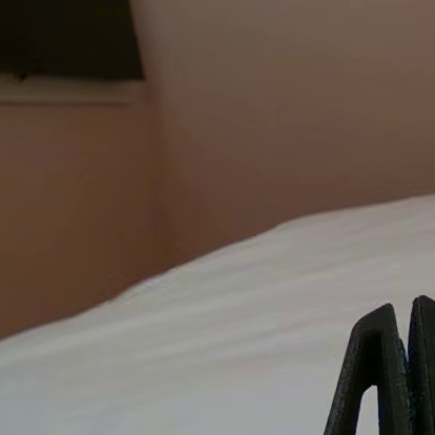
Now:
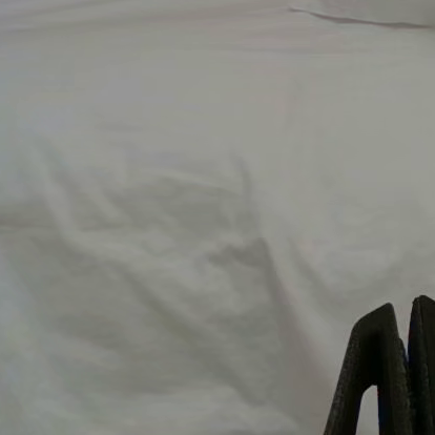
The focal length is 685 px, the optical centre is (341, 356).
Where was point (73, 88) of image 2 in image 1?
[240, 419]
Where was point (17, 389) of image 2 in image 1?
out of view
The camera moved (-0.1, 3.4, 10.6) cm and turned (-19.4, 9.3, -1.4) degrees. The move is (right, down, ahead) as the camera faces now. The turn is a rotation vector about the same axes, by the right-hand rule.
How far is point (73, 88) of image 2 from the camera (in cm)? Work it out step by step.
Same point in image 1: (240, 419)
Lens distortion: small
Without the rotation = (240, 419) rotated by (19.4, -9.3, 1.4) degrees = (118, 177)
Shift in y = 177 - 88 = 89 px
Pixels from centre = 177 - 356 = -179 px
Depth = (focal length * move down - pixels from centre * move ahead) / shift = (685 * 3.4 - (-179) * 10.6) / 89 = (2329 - (-1897.4)) / 89 = 4226.4 / 89 = 47.5 cm
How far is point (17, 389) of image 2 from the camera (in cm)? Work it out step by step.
Same point in image 1: out of view, so can't triangulate
Depth by eye ~ 45.4 cm
